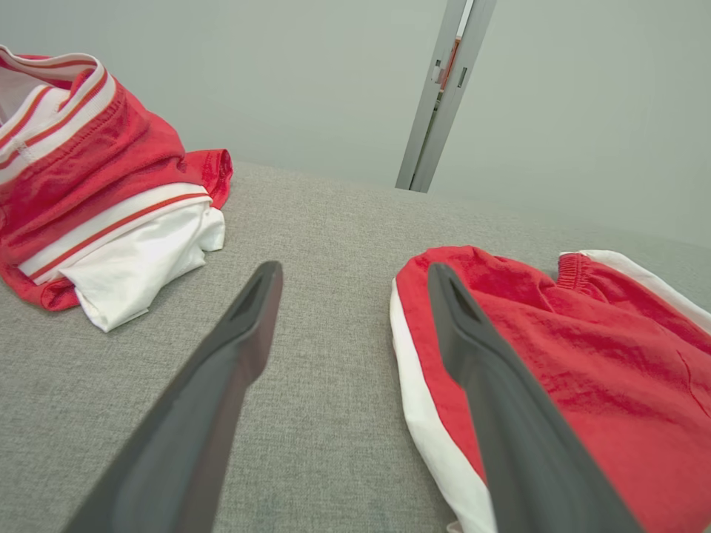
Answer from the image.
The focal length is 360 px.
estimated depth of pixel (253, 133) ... 71.1cm
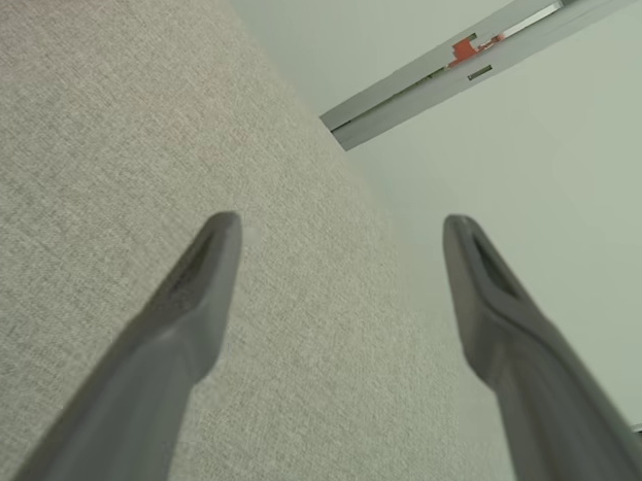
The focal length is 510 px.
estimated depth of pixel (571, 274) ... 92.0cm
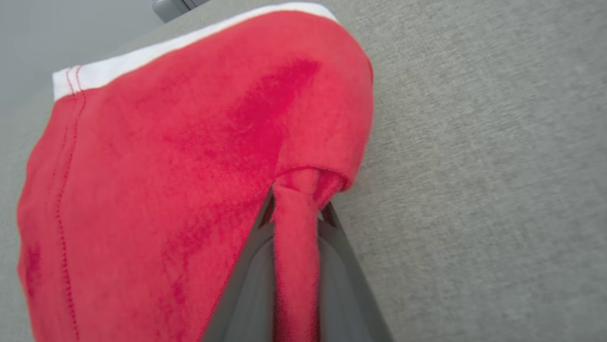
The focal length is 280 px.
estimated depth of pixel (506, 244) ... 10.4cm
